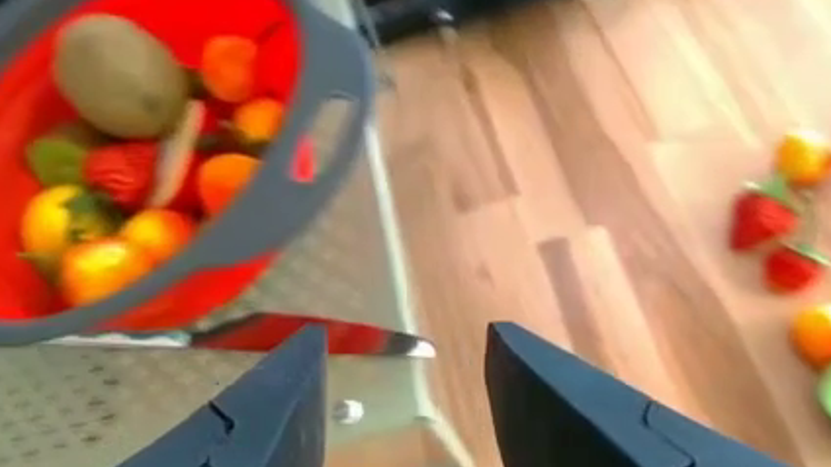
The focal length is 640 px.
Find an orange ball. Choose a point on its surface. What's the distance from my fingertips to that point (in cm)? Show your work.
Where the fingertips would meet: pixel (417, 345), depth ≈ 10.9 cm
Orange ball: pixel (229, 169), depth ≈ 24.6 cm
Ahead = object depth - fingertip depth = 24.6 - 10.9 = 13.7 cm
Right of the fingertips ≈ -5.9 cm
Down from the fingertips ≈ -4.5 cm
Distance = √(ahead² + right² + down²) = √(13.7² + (-5.9)² + (-4.5)²) = 15.6 cm
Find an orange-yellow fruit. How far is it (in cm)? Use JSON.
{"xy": [102, 264], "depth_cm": 23.9}
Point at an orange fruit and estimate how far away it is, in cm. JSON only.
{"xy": [828, 325], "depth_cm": 31.7}
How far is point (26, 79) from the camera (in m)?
0.310
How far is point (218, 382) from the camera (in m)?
0.269
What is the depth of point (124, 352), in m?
0.290
